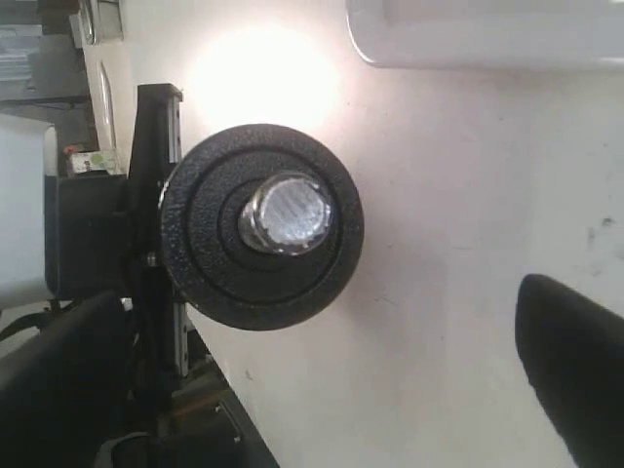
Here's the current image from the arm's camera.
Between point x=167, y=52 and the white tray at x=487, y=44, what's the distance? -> 0.622 m.
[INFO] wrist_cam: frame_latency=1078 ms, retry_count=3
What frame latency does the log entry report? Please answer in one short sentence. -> The reported frame latency is 1078 ms.
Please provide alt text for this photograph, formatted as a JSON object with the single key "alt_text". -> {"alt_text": "A round black object with a shiny metal end on a pale surface, viewed between dark gripper fingers"}
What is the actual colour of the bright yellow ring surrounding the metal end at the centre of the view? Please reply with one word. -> Black
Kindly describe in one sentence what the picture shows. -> The picture shows a round black object with a silvery metal end on a pale surface, with part of a white tray at the upper right and dark gripper fingers at the lower edges.
